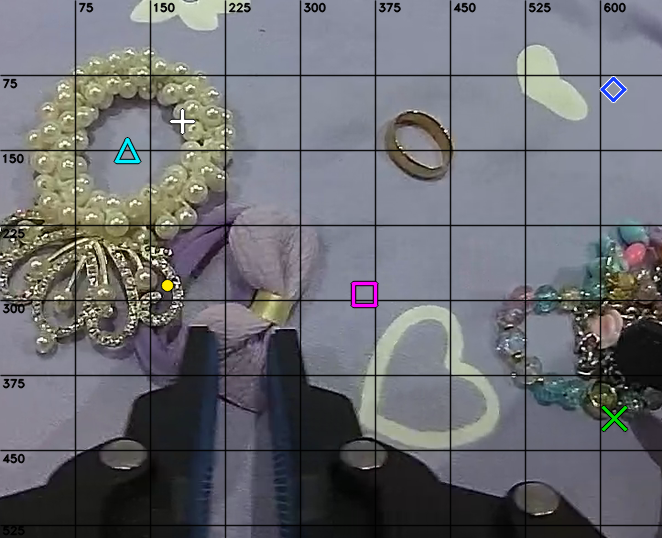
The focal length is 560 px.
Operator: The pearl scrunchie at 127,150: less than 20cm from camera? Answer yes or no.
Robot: Yes
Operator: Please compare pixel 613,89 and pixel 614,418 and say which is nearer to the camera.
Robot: Pixel 614,418 is nearer.
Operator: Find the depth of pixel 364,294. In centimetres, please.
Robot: About 14.9cm.
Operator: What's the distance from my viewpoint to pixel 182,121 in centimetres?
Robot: 15.0cm or so.
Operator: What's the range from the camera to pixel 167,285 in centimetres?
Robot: 13.0cm, roughly.
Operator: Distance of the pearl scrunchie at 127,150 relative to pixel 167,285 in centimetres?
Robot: Estimated: 4.2cm.
